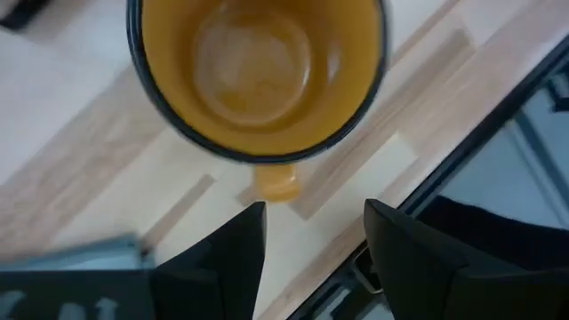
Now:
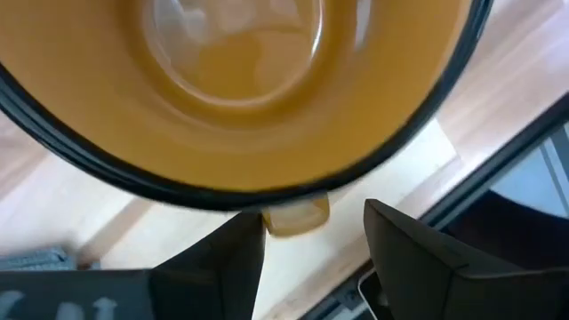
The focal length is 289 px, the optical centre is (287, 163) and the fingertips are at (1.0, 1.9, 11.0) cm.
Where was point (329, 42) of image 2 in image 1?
[314, 78]
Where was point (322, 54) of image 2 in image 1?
[309, 86]
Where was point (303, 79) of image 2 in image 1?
[298, 102]
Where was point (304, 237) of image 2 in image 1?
[307, 226]
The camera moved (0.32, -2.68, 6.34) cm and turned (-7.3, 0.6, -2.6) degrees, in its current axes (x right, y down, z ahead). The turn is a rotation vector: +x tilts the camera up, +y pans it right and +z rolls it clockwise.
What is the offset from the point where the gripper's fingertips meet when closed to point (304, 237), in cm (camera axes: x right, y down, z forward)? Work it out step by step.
Match in image 1: (307, 226)
Lens distortion: small
With the camera's turn undone = (307, 226) rotated by (7.3, -0.6, 2.6) degrees = (302, 189)
Shift in y = 189 - 237 = -48 px
Pixels from centre = 189 - 163 = 26 px
Depth = (focal length × move down - pixels from centre × move ahead) / shift = (289 × (-2.68) - 26 × 6.34) / (-48) = (-774.52 - 164.84) / (-48) = -939.36 / (-48) = 19.6 cm
Right of the camera = (x - centre x) × depth / focal length = (304 - 287) × 19.6 / 289 = 1.2 cm
Down from the camera = (y - centre y) × depth / focal length = (237 - 163) × 19.6 / 289 = 5.0 cm
Offset = (right, down, depth) - fingertips = (1.2, 5.0, 19.6) - (1.0, 1.9, 11.0) = (0.2, 3.1, 8.6) cm
Between the fingers? no
